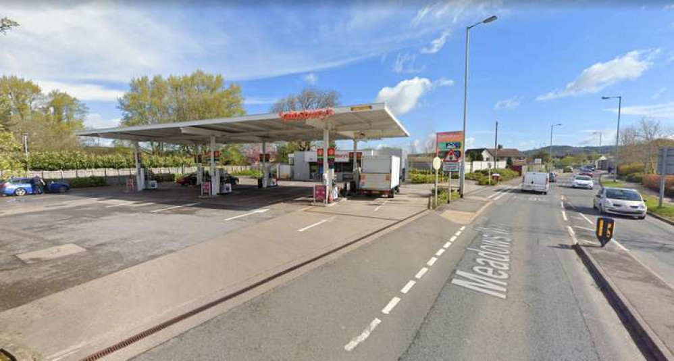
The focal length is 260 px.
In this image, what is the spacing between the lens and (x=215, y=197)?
17.8 meters

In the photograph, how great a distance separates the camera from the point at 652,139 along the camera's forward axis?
3272 cm

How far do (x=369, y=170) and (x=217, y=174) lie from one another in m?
10.8

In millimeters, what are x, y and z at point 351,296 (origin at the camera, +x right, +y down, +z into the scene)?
(256, 2041, 4617)

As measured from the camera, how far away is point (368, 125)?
16.5 m

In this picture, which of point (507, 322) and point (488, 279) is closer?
point (507, 322)

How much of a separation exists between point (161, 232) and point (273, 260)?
487 cm

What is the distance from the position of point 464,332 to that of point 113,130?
24142 mm

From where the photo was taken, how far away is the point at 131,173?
98.3 feet

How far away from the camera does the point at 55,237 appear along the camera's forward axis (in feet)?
26.6

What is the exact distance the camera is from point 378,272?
18.7 ft

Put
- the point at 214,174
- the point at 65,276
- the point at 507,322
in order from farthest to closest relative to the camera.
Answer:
the point at 214,174 → the point at 65,276 → the point at 507,322

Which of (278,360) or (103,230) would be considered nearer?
(278,360)

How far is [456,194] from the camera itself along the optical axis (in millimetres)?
18828

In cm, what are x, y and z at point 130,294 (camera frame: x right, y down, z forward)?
(-368, 202, 466)

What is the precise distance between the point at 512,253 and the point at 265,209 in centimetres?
1037

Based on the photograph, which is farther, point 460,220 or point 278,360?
point 460,220

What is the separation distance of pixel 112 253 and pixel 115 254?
0.59 ft

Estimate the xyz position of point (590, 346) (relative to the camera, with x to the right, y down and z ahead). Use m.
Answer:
(3.31, 2.17, 3.42)

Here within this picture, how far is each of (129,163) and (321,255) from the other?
34.4 m

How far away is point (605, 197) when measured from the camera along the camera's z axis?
13383 mm

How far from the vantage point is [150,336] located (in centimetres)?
355

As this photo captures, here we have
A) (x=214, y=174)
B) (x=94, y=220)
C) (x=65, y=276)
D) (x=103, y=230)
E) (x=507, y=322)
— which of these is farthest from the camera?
(x=214, y=174)
